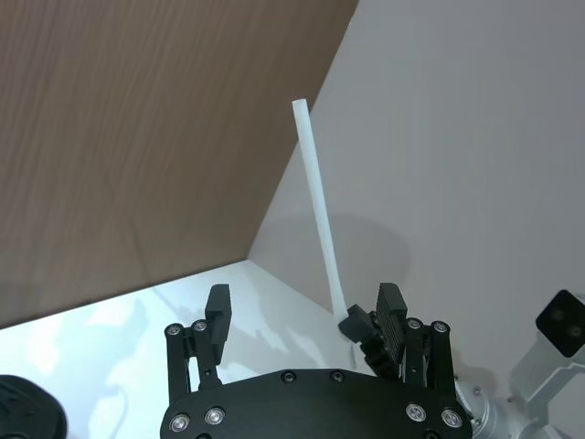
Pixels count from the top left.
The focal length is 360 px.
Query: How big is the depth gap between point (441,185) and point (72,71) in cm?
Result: 33.9 cm
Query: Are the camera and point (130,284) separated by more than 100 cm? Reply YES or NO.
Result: NO
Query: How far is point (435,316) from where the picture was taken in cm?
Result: 73.5 cm
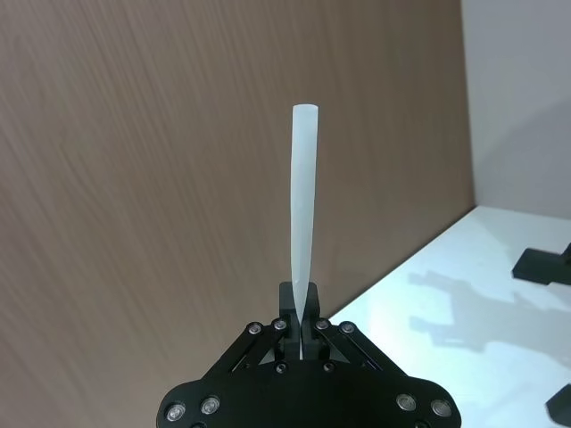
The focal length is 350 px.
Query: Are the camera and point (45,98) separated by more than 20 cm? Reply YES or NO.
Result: YES
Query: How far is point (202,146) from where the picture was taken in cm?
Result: 40.7 cm
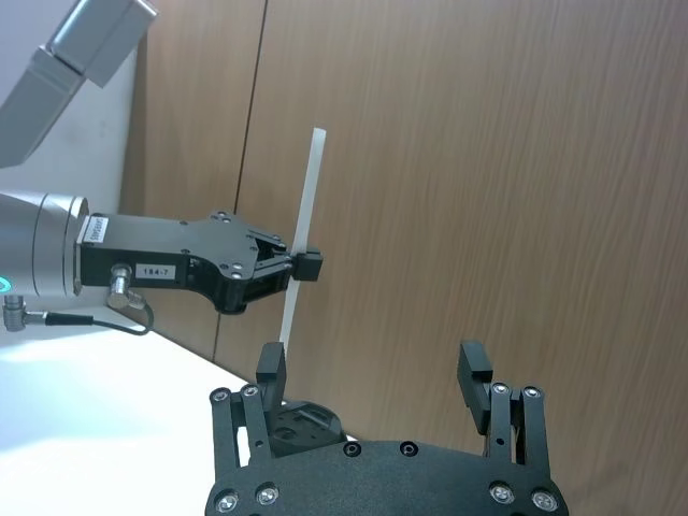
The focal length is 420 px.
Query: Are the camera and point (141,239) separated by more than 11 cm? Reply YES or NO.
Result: YES
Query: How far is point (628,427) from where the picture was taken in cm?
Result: 40.3 cm
